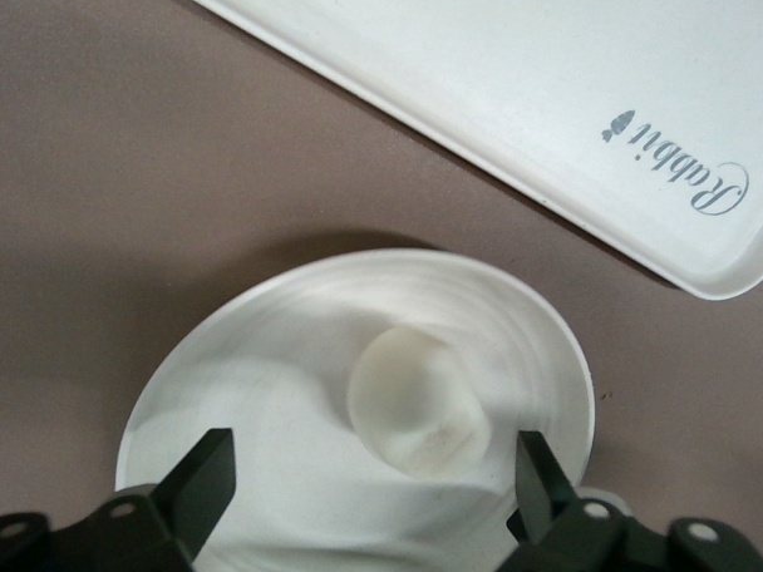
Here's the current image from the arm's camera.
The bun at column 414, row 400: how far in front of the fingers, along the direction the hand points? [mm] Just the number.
25

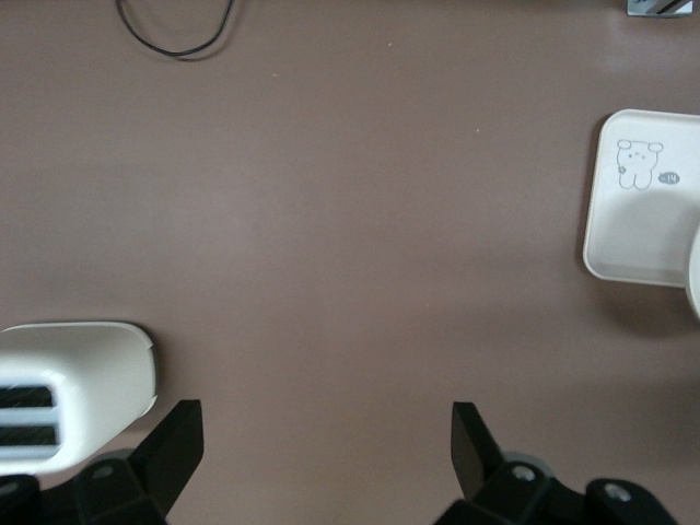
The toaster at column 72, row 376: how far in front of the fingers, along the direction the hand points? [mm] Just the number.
262

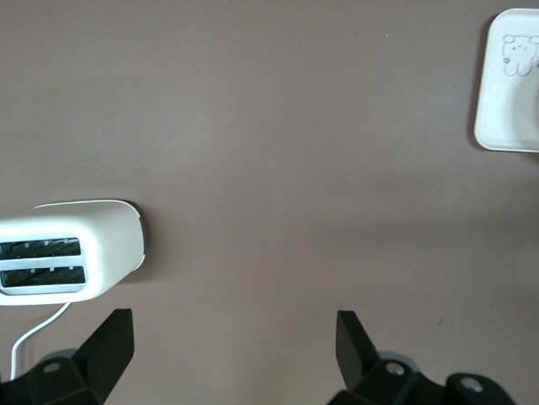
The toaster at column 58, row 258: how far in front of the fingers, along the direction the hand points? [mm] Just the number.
333

